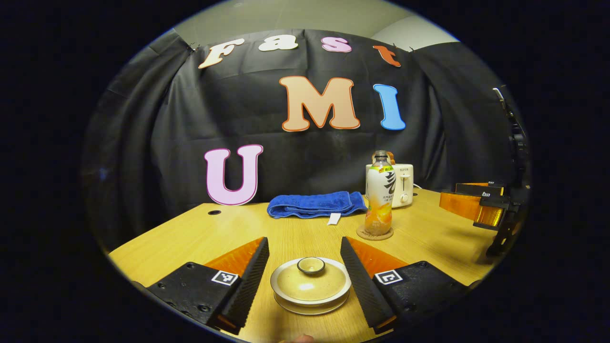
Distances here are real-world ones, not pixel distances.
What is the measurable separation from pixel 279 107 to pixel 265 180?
392 millimetres

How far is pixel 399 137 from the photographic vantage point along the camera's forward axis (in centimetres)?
60.9

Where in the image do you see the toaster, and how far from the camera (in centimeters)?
(402,185), 41.2 centimeters

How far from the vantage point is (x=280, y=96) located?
2.087ft

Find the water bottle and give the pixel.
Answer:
(380,195)

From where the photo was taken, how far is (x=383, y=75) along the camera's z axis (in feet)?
1.91

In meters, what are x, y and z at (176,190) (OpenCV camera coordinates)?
(-0.645, 0.093, 0.565)

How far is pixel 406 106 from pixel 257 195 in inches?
35.52

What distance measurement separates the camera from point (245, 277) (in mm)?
70

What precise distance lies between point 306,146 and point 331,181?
21.1cm

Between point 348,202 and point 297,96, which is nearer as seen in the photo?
point 348,202

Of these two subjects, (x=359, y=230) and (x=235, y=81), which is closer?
(x=359, y=230)

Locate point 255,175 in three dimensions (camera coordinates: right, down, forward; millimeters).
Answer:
(-222, 5, 670)

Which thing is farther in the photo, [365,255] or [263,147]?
[263,147]

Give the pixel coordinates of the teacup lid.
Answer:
(310,279)

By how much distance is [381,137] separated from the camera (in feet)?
2.04

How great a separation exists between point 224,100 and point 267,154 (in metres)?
0.43

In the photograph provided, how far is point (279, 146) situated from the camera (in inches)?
26.10

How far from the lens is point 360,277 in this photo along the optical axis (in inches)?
2.97

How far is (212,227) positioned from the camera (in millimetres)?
368
